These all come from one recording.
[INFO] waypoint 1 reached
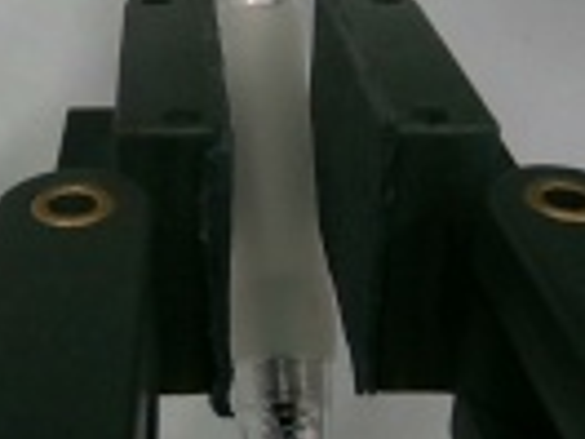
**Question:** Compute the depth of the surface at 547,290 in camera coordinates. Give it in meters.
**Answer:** about 0.072 m

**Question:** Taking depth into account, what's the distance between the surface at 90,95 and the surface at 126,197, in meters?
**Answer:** about 0.066 m

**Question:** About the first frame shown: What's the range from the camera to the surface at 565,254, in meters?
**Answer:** about 0.075 m

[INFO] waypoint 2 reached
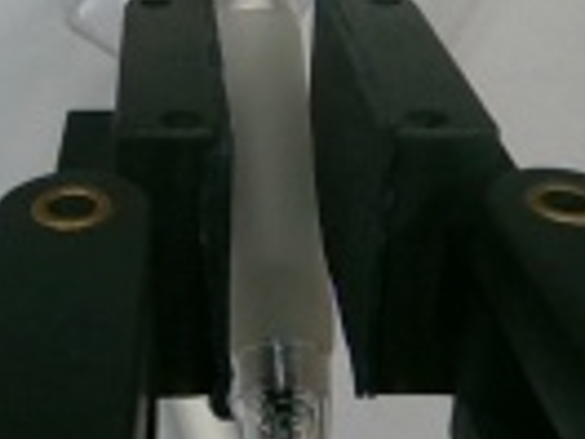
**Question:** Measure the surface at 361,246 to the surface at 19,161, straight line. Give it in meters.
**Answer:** about 0.199 m

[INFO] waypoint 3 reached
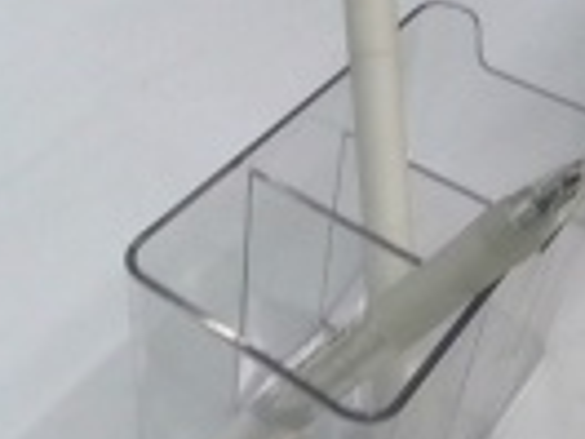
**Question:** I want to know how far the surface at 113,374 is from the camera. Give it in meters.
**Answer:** about 0.297 m

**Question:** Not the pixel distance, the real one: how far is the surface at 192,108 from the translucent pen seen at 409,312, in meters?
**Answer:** about 0.214 m

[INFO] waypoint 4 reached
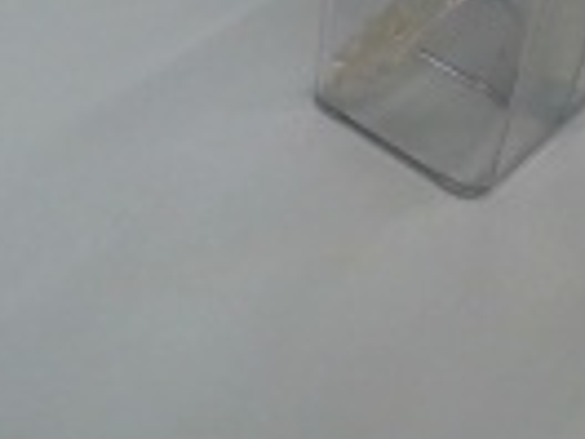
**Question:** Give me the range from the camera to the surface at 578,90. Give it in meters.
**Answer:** about 0.281 m

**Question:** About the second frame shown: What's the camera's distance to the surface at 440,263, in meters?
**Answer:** about 0.088 m

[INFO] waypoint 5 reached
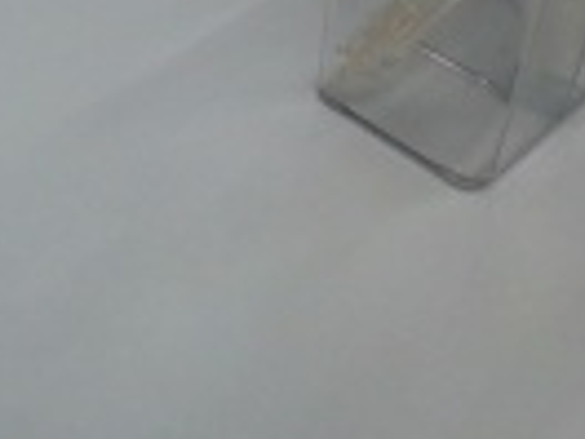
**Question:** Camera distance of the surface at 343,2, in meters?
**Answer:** about 0.258 m

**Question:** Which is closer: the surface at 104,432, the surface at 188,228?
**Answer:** the surface at 104,432

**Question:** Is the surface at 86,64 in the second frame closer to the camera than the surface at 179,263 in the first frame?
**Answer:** no

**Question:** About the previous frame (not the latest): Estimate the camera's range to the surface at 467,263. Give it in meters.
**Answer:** about 0.251 m

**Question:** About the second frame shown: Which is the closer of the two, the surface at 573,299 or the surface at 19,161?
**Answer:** the surface at 573,299

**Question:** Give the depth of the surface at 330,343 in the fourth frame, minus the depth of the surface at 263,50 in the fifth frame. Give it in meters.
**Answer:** -0.073 m

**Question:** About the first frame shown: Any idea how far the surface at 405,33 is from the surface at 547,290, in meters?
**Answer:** about 0.039 m

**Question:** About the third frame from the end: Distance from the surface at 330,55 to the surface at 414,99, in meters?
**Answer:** about 0.149 m

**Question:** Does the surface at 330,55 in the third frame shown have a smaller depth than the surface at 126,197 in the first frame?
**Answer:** no

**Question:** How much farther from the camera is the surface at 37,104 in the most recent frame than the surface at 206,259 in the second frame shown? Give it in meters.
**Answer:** 0.194 m

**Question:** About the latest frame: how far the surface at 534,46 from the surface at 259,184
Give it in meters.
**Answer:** about 0.080 m

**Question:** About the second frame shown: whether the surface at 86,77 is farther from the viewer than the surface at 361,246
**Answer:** yes

